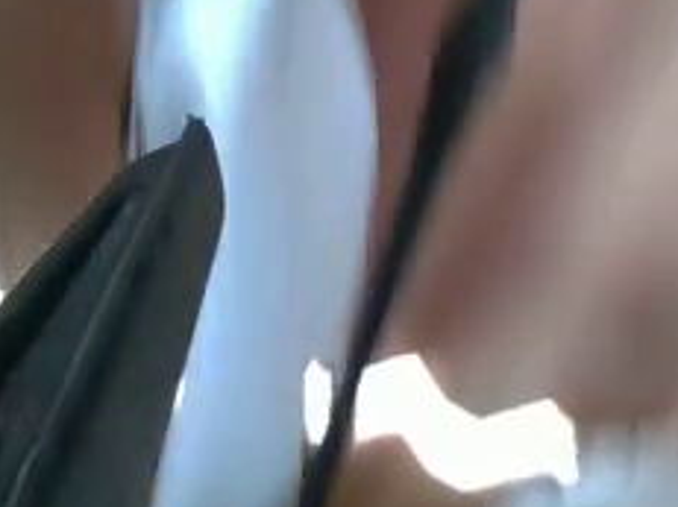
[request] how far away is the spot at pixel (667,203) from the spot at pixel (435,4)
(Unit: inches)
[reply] 10.9
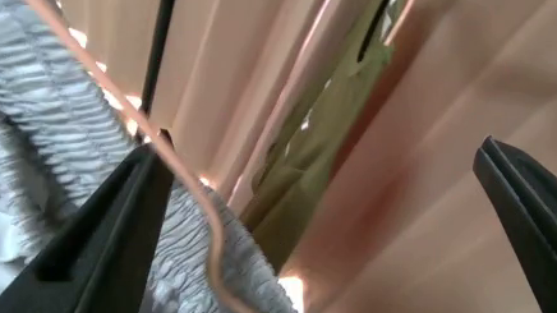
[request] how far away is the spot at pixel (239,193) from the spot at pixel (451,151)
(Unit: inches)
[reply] 23.6
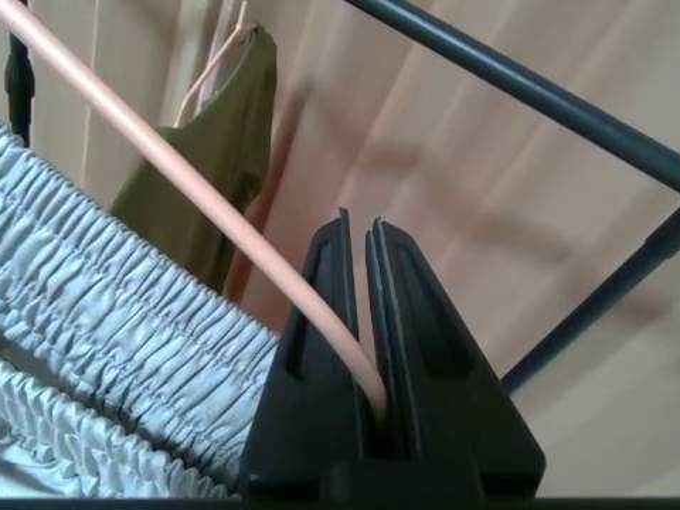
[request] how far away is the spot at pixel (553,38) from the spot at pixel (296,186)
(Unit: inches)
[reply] 15.3
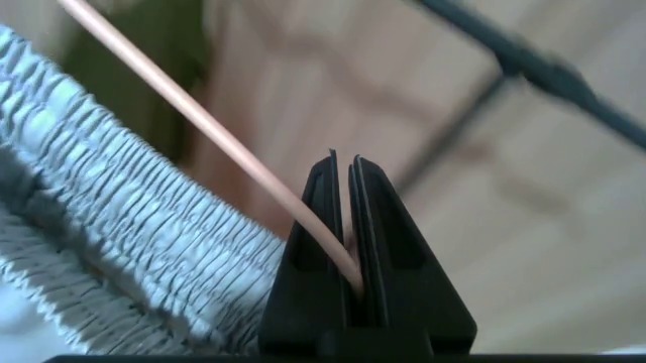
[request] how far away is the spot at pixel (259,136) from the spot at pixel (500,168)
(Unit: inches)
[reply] 19.9
